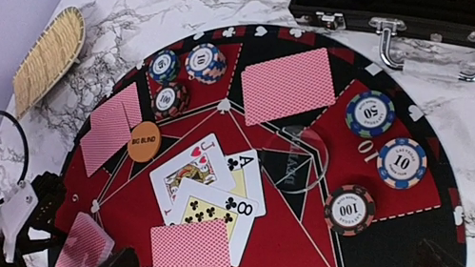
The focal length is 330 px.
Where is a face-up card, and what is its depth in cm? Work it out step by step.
Location: (242, 163)
Edge pixels: (235, 186), (261, 182)
Apparent span = sqrt((261 - 235)^2 + (186 - 182)^2) = 26 px
Actual span: about 2.5 cm
Depth = focal length * actual span / apparent span = 330 * 2.5 / 26 = 31.7 cm
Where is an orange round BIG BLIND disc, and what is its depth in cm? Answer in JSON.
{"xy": [145, 142], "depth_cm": 35.0}
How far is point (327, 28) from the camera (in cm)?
32.3
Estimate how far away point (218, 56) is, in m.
0.34
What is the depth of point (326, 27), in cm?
32.5
